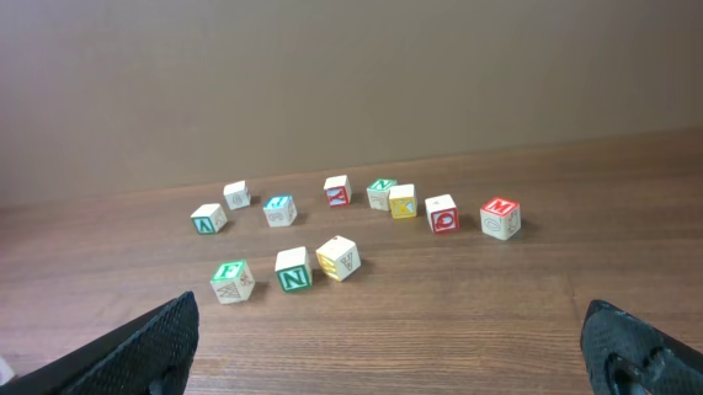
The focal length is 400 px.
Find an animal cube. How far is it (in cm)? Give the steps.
Location: (337, 254)
Endpoints: (323, 270), (356, 245)
Apparent size = √((356 − 323)² + (270 − 245)²) = 41 px
True size ≈ 4.3 cm
Distance from the camera = focal length × true size ÷ apparent size = 400 × 4.3 ÷ 41 = 42.0 cm
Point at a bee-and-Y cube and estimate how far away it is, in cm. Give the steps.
Location: (234, 279)
Endpoints: (224, 264), (241, 301)
Apparent size = √((241 − 224)² + (301 − 264)²) = 41 px
True size ≈ 4.1 cm
Distance from the camera = focal length × true size ÷ apparent size = 400 × 4.1 ÷ 41 = 40.0 cm
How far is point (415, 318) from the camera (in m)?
0.343
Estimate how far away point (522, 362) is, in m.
0.285
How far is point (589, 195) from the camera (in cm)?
46.1
